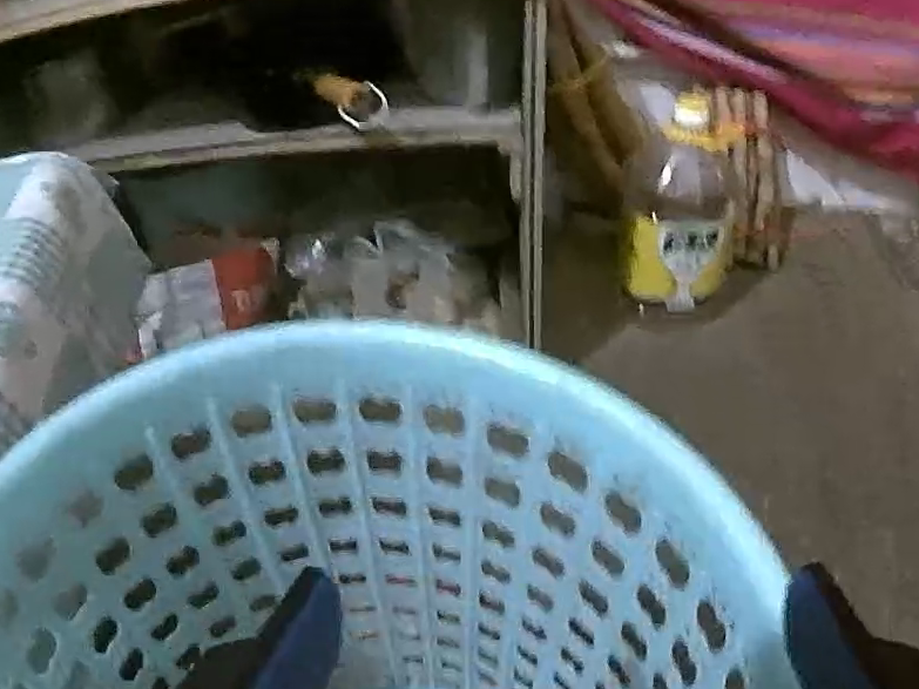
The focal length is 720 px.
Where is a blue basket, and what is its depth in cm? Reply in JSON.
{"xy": [546, 573], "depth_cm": 26.7}
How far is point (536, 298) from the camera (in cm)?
85.3
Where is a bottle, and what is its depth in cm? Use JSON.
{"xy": [676, 191], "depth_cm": 96.4}
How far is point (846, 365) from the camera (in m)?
1.043
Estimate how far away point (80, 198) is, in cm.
39.5
